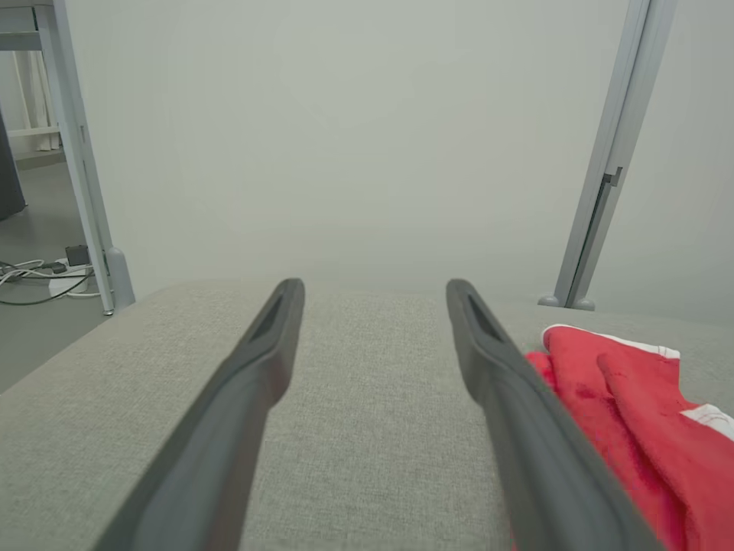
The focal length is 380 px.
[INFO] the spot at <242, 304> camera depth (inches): 17
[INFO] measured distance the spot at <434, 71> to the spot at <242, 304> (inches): 19
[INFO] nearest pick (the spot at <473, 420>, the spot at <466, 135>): spot at <473, 420>
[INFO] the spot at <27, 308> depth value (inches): 48
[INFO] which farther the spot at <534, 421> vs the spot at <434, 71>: spot at <434, 71>
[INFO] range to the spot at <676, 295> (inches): 27
